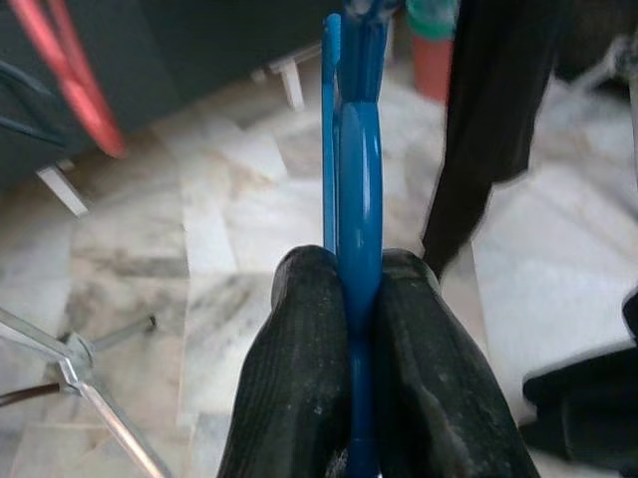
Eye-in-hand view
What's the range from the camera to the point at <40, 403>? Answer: approximately 78.8 centimeters
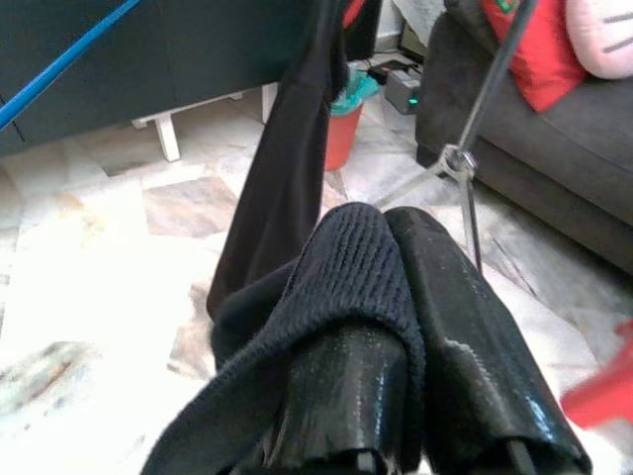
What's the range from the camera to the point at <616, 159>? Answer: approximately 85.2 centimeters
